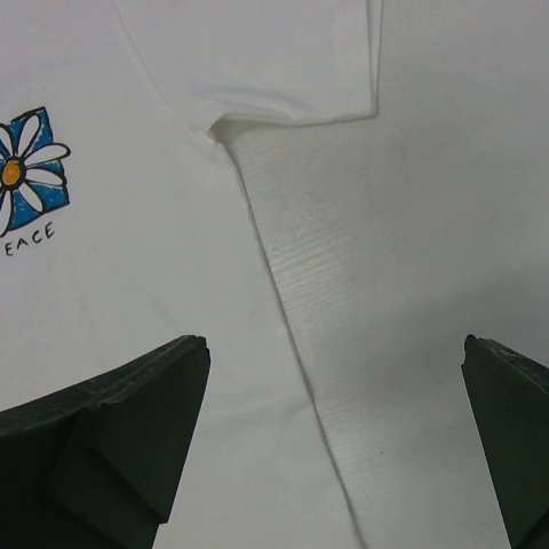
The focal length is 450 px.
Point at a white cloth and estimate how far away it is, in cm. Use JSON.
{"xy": [116, 246], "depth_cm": 28.9}
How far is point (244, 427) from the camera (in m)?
0.276
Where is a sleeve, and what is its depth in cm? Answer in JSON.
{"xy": [294, 62], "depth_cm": 28.3}
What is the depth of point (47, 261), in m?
0.293
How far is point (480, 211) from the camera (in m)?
0.270
